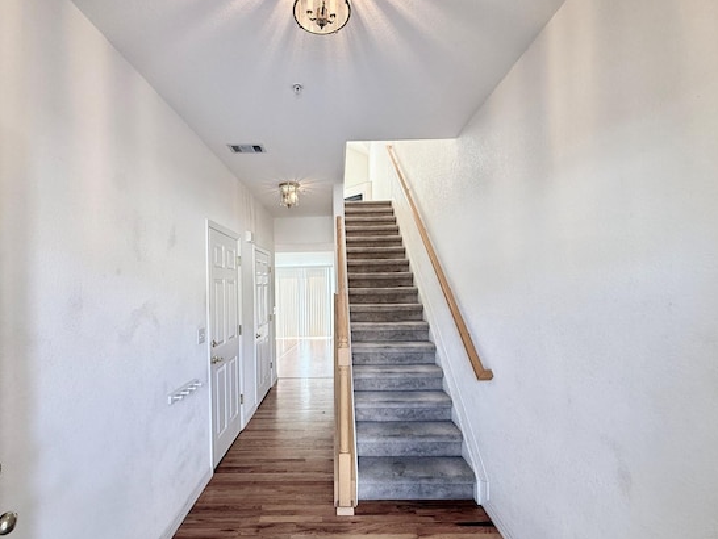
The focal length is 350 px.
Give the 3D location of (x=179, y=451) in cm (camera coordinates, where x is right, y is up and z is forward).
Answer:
(-112, -113, 205)

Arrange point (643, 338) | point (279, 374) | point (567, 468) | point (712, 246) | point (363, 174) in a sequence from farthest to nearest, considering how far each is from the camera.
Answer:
1. point (363, 174)
2. point (279, 374)
3. point (567, 468)
4. point (643, 338)
5. point (712, 246)

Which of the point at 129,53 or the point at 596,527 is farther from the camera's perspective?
the point at 129,53

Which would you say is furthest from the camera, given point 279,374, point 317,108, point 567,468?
point 279,374

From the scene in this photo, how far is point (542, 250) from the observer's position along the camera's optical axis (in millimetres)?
1628

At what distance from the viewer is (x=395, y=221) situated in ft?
17.1

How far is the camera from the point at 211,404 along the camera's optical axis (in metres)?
2.62

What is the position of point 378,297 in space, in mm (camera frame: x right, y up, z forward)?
(192, -322, 3890)

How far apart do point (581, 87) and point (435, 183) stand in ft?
6.39

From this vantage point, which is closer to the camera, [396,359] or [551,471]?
[551,471]

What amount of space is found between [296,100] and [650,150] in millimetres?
1658

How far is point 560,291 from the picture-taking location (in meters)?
1.49

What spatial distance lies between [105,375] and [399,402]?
203 cm

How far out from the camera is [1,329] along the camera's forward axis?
0.93m

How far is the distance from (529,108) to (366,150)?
20.4 ft

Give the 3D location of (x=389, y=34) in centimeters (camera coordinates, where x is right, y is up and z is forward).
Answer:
(12, 100, 155)

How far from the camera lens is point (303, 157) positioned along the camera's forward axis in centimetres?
299

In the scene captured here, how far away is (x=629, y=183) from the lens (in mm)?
1153

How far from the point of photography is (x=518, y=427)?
6.04 ft

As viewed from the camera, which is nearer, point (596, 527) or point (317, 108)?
point (596, 527)

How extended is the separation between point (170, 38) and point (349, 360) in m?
1.94

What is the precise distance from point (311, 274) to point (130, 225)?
8329 mm

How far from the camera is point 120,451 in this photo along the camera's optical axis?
146cm
